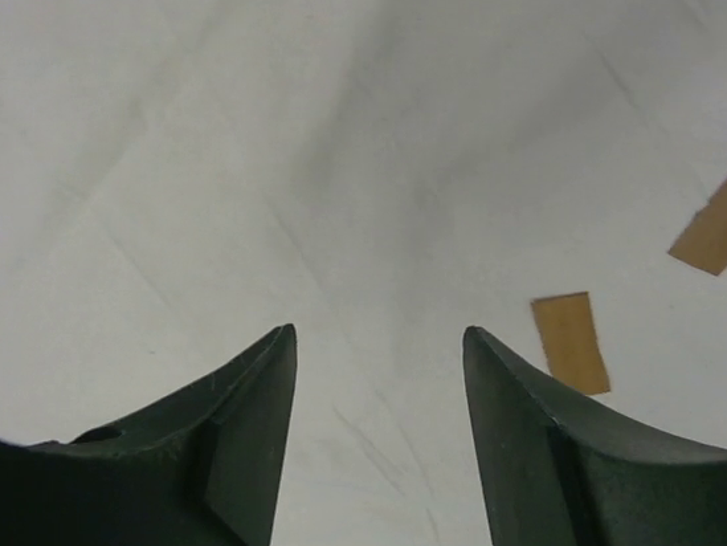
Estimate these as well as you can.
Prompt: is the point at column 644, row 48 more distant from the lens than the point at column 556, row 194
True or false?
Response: false

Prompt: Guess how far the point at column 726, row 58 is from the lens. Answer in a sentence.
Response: The estimated depth of the point at column 726, row 58 from the camera is 16.6 centimeters.

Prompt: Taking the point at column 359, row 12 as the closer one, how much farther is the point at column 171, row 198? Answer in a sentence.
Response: The point at column 171, row 198 is more remote from the camera than the point at column 359, row 12 by 4.8 centimeters.

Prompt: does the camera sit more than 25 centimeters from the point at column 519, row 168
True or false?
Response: false

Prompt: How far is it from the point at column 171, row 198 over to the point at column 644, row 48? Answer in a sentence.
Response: The point at column 171, row 198 and the point at column 644, row 48 are 18.9 centimeters apart.

